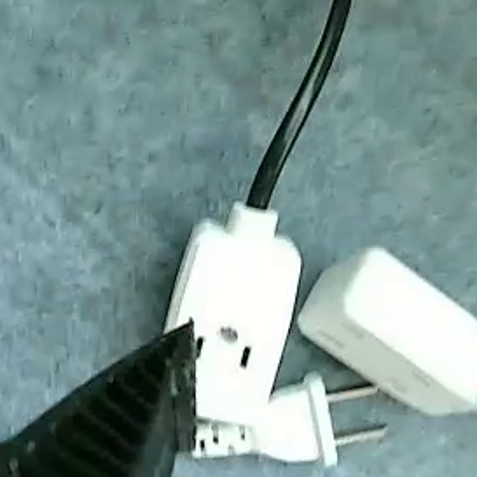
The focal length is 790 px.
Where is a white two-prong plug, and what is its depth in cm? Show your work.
Pixel: (292, 430)
Edge pixels: (287, 461), (292, 386)
Span in the image = √((292 − 287)² + (461 − 386)²) = 75 px
Real span ≈ 2.0 cm
Distance = focal length × real span / span in the image = 790 × 2.0 / 75 = 21.1 cm
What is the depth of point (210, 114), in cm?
21.5
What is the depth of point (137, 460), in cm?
10.3
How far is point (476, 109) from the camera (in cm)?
22.1
